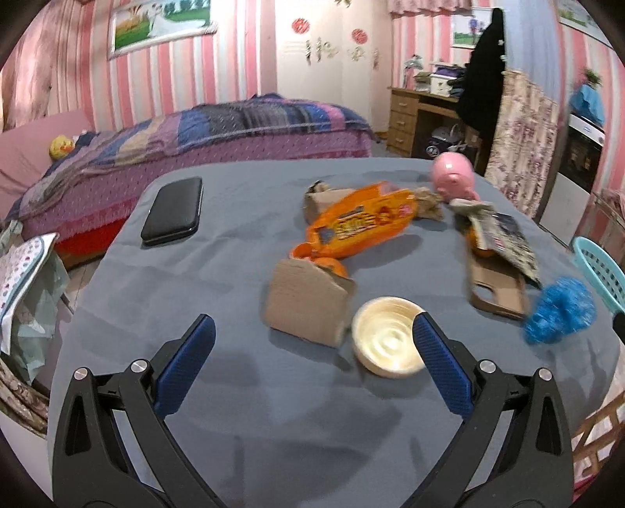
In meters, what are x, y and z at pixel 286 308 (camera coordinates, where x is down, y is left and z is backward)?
(0.042, 0.018, -0.166)

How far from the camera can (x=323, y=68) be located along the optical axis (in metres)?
2.12

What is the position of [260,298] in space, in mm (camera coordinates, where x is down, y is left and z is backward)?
(43, 44, -200)

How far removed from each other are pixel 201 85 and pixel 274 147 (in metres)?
2.11

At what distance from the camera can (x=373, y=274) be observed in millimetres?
223

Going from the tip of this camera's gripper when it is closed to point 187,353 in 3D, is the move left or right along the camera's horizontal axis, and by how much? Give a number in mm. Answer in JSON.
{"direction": "left", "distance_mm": 49}

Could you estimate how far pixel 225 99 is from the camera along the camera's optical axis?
7.839ft

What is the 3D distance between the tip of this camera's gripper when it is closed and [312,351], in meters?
0.05

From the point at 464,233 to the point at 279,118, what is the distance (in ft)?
3.44

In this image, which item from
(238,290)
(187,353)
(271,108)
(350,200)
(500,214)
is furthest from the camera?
(271,108)

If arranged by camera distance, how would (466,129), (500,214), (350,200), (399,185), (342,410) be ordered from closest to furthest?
1. (342,410)
2. (350,200)
3. (500,214)
4. (399,185)
5. (466,129)

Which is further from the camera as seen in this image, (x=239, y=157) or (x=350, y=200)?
(x=239, y=157)

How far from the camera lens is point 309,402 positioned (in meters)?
0.13

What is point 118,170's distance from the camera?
0.76 meters

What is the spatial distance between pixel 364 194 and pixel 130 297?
10.37 inches

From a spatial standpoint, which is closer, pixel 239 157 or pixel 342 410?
pixel 342 410

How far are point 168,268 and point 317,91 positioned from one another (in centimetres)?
271.2

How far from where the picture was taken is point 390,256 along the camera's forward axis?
0.24 meters

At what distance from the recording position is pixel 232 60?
2112 millimetres

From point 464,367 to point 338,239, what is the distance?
0.585 ft

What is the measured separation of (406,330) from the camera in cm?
16.6

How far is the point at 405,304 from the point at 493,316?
10.5 cm

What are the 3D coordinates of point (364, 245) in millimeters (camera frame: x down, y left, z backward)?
(-3, -55, -251)

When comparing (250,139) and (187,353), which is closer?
(187,353)

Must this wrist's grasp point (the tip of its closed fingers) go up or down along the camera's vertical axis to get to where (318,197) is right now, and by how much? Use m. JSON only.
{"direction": "up", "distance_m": 0.088}

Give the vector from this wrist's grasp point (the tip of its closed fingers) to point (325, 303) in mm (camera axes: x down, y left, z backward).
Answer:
(1, -9, -27)

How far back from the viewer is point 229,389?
136mm
